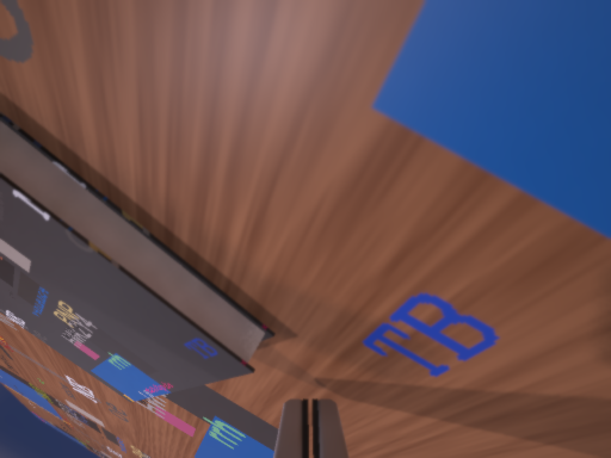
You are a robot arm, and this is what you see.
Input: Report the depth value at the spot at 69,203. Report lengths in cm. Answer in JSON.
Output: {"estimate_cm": 9}
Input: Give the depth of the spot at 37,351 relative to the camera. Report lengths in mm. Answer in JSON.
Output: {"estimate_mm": 279}
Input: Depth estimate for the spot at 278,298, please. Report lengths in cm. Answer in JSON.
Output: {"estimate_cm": 10}
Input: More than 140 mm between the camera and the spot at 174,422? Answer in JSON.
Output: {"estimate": true}
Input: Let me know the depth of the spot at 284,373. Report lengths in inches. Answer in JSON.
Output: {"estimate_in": 5}
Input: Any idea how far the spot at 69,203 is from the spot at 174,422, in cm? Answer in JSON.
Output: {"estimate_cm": 20}
